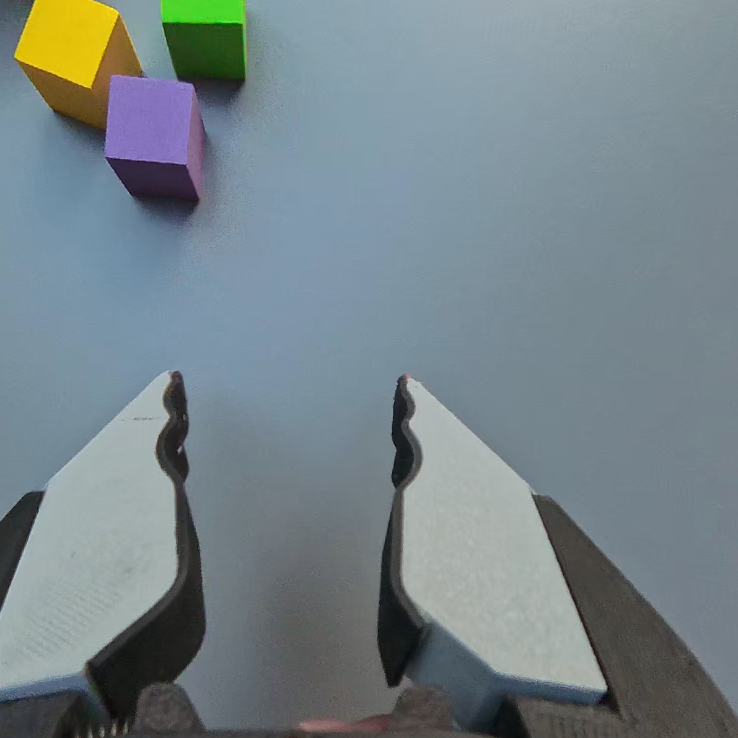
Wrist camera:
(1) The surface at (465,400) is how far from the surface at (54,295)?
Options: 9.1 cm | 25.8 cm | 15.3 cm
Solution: 15.3 cm
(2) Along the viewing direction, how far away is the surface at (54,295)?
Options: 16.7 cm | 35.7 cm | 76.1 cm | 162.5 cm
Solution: 16.7 cm
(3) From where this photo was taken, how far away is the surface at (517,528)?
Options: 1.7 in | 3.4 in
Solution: 3.4 in
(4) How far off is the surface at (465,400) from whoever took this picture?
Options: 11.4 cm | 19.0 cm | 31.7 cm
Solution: 19.0 cm
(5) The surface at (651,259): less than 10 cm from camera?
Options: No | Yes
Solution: No
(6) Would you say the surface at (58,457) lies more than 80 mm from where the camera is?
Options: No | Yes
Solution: Yes
